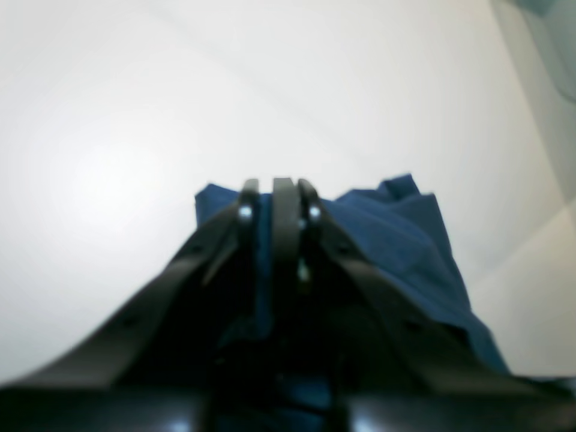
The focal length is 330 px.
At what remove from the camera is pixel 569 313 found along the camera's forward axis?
33.3 centimetres

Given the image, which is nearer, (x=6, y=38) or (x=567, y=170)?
(x=6, y=38)

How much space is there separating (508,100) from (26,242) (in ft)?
1.794

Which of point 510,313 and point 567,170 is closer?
point 510,313

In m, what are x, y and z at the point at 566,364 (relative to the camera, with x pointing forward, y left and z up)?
(0.306, -0.254, -0.136)

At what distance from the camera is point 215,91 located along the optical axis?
0.885ft

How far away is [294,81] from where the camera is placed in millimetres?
308

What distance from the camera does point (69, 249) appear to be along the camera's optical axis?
18.5 cm

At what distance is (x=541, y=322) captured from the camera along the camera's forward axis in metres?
0.313

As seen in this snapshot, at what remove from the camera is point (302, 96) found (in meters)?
0.304

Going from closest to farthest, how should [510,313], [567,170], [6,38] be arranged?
1. [6,38]
2. [510,313]
3. [567,170]

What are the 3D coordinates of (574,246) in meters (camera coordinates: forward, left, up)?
(0.380, -0.321, -0.034)

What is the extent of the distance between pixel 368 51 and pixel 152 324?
38.7cm

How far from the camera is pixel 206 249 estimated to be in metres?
0.086

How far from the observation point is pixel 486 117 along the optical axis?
413mm

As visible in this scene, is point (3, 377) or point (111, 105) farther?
point (111, 105)

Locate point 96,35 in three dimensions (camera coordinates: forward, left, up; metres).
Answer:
(0.250, 0.152, 0.143)

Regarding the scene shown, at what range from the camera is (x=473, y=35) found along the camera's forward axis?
0.489 meters

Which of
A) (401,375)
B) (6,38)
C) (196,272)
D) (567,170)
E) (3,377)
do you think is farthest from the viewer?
(567,170)

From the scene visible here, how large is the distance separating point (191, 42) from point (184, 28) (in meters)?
0.016

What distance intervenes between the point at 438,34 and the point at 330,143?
0.289 m

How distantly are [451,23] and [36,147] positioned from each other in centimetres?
53.6

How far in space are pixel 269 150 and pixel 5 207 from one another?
17.9cm
